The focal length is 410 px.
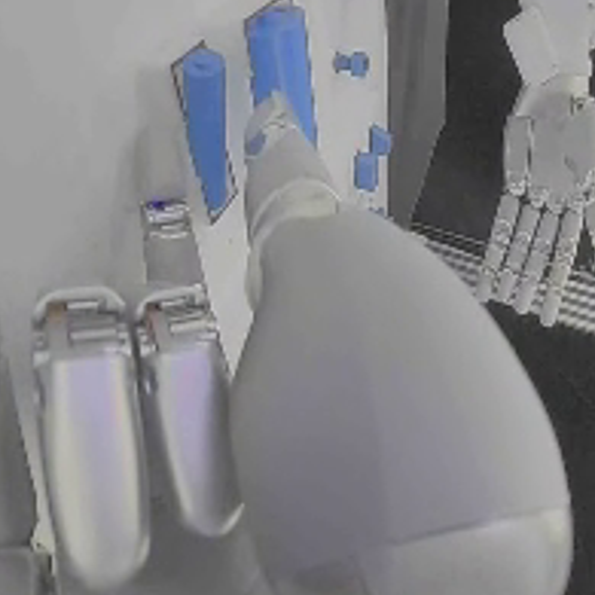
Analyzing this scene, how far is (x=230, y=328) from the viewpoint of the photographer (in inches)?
7.98

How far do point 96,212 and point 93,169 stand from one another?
0.038 feet

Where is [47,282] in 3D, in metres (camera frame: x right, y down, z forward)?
(-0.076, -0.002, 0.111)

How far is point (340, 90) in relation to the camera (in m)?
0.265

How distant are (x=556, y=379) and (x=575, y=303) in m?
0.210

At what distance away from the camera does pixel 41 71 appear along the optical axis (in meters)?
0.093

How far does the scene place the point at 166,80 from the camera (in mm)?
135

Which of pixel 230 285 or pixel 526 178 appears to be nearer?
pixel 230 285

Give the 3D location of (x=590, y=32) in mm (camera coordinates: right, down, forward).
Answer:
(246, -166, 261)

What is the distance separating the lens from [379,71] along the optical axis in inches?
13.50

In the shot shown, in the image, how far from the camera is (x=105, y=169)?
0.121 metres

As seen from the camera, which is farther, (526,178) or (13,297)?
(526,178)

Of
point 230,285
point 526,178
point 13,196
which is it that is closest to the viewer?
point 13,196

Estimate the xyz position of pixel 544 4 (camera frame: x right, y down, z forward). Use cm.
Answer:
(21.0, -18.7, 27.1)

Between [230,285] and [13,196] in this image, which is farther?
[230,285]

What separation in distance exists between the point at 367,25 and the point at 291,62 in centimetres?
17.9

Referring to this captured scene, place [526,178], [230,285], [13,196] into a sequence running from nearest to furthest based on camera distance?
[13,196]
[230,285]
[526,178]

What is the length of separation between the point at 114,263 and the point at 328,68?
174 mm

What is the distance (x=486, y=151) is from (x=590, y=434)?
0.590 m

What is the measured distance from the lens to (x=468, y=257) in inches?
44.85

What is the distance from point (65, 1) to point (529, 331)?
112.1 centimetres

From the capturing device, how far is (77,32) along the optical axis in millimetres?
100

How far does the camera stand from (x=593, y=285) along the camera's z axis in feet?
3.268
